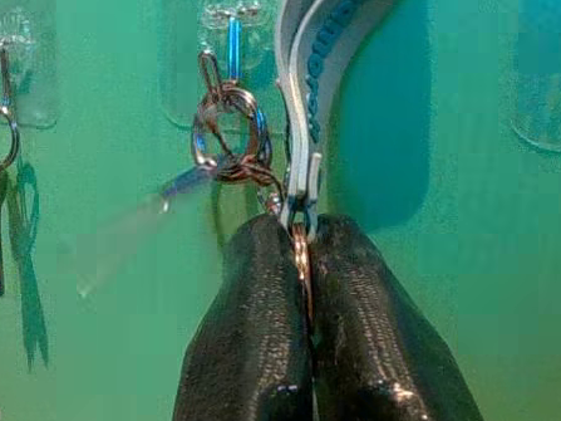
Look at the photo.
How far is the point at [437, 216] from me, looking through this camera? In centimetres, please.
10.2 centimetres
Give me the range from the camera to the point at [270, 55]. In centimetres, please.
11.6 centimetres
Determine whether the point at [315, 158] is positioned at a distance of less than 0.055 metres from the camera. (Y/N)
N
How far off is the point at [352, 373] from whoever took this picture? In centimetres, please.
6.4 centimetres
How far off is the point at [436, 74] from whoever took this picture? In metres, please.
0.099 metres
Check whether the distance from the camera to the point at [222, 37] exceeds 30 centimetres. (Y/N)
N
